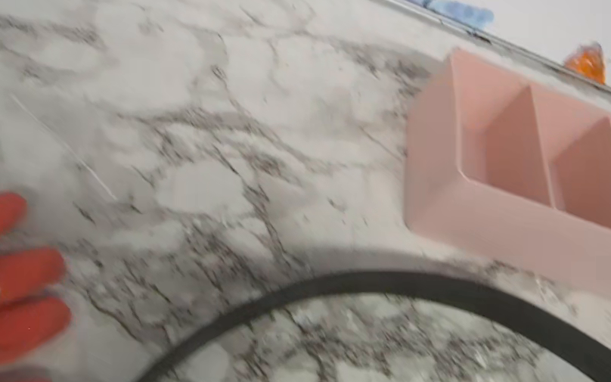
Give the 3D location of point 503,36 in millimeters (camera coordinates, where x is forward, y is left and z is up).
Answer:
(548, -221, 162)

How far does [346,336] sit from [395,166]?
13.3 cm

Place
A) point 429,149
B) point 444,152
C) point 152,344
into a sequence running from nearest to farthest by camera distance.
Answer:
point 152,344 < point 444,152 < point 429,149

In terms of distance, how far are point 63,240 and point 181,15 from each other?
7.45 inches

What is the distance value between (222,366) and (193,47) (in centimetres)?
21.4

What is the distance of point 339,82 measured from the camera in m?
0.409

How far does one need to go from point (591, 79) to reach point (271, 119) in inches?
16.56

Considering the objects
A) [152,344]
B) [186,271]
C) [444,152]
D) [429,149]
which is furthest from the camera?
[429,149]

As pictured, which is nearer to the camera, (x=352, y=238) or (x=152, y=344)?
(x=152, y=344)

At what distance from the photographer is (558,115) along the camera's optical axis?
0.405m

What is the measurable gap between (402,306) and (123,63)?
24.0 centimetres

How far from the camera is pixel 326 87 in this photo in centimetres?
40.2

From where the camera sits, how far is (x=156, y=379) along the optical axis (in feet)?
0.859

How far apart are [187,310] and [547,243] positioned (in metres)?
0.237

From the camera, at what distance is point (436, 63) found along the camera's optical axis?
467mm

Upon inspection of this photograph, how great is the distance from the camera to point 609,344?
0.372m

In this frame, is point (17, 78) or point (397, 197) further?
point (397, 197)

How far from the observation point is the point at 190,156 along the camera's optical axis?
32.9cm

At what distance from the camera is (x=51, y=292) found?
0.868 ft

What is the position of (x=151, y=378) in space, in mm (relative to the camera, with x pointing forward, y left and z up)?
(261, 75, -85)

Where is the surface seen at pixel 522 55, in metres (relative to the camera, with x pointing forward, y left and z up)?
(0.549, -0.241, 0.142)

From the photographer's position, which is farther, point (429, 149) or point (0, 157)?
point (429, 149)

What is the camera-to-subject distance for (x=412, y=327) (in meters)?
0.326
